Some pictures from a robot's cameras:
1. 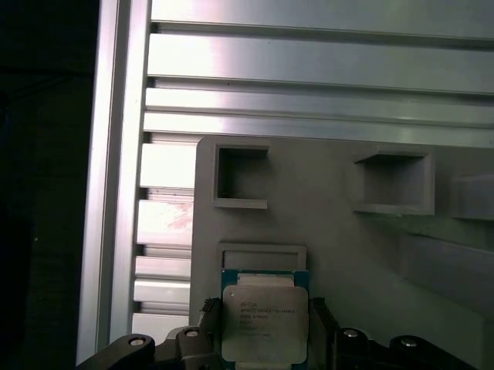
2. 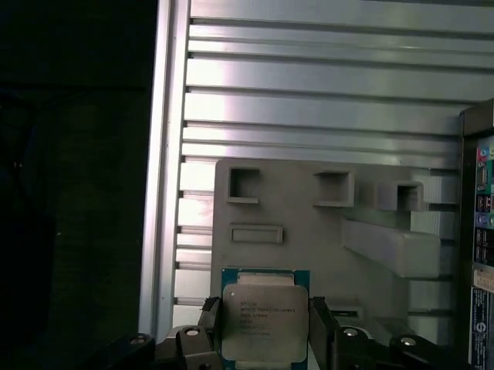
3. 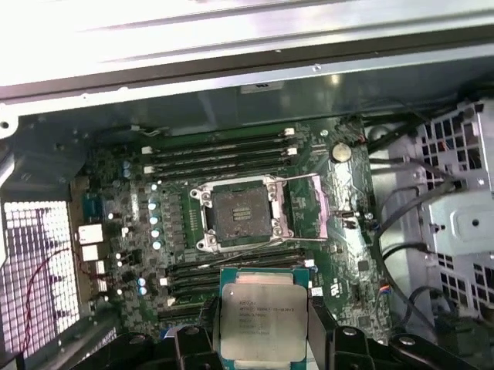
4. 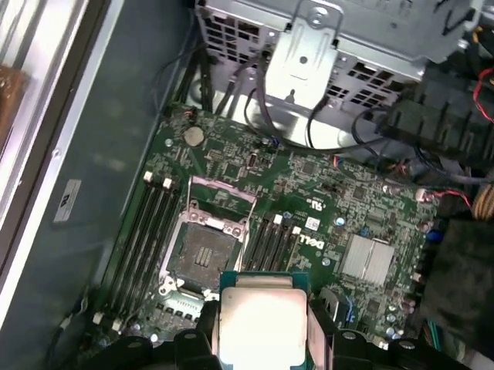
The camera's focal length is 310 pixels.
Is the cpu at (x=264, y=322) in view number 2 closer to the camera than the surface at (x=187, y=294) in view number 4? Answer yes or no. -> yes
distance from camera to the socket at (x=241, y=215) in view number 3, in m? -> 0.324 meters
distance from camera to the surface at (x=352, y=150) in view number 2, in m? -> 0.345 meters
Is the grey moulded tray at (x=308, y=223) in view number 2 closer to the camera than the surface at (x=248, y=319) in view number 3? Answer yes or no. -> no
